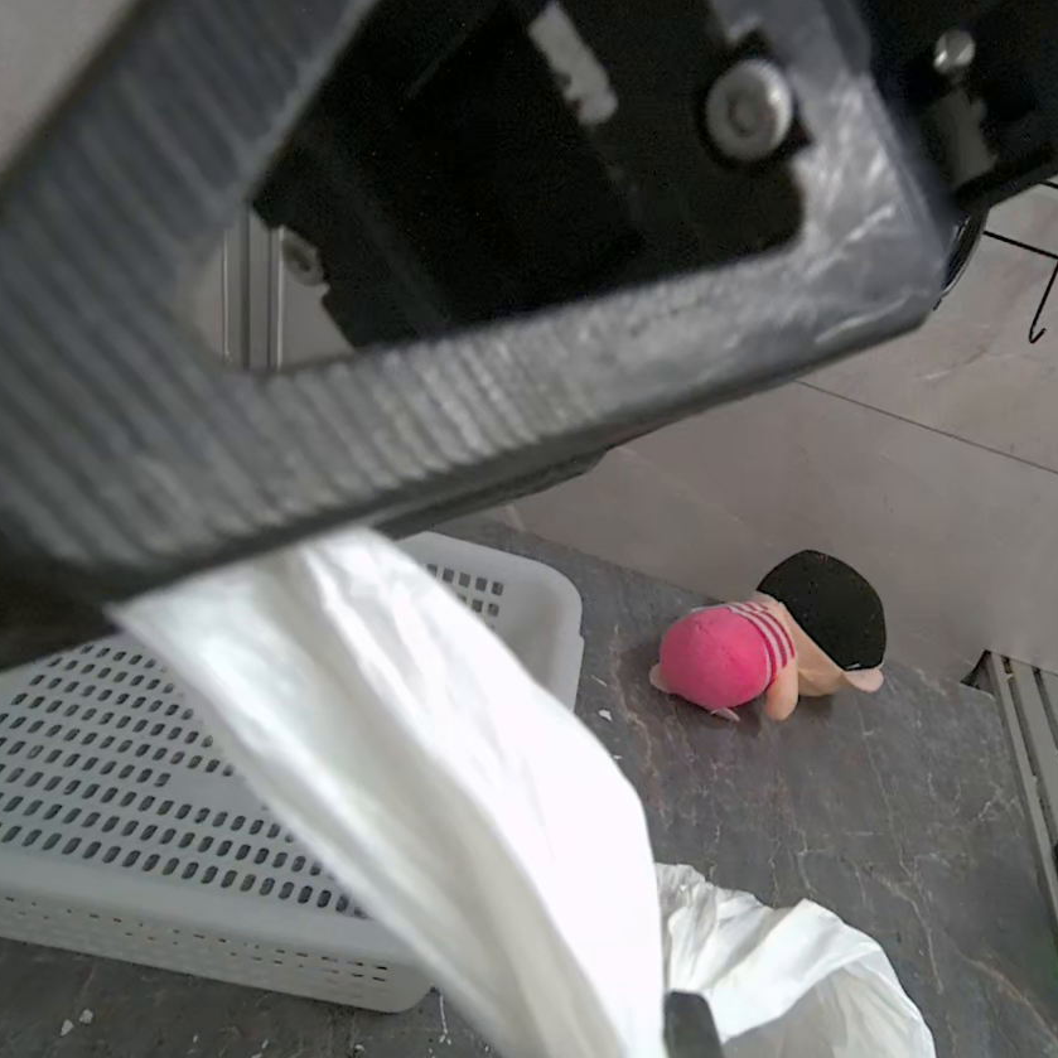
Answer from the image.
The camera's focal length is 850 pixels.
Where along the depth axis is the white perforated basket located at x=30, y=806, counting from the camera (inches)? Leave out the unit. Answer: 17.1
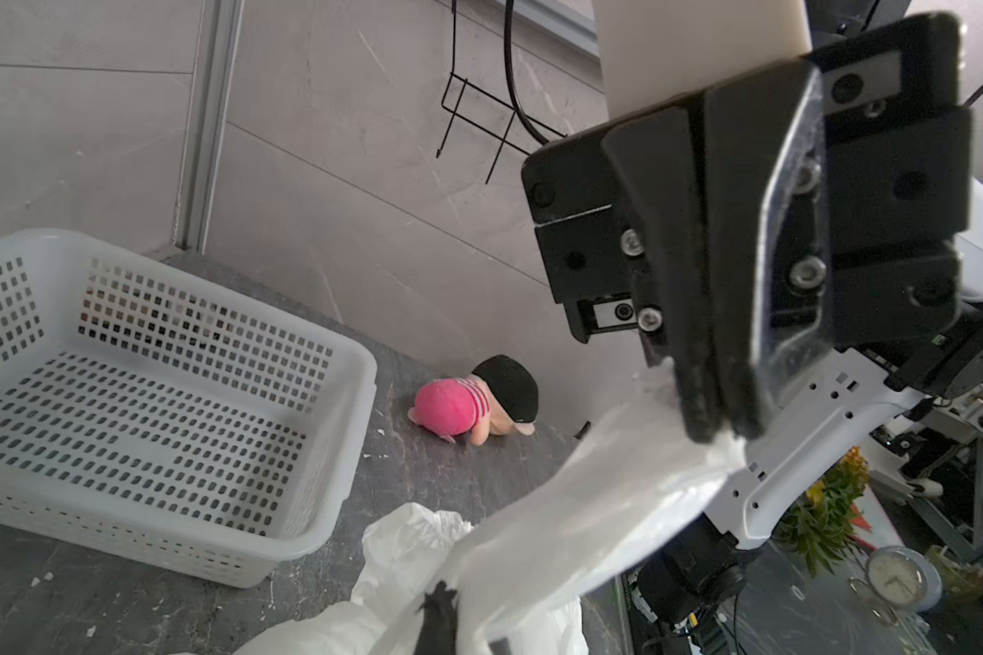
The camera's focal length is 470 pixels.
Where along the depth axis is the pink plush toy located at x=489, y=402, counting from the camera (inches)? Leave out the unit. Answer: 25.5
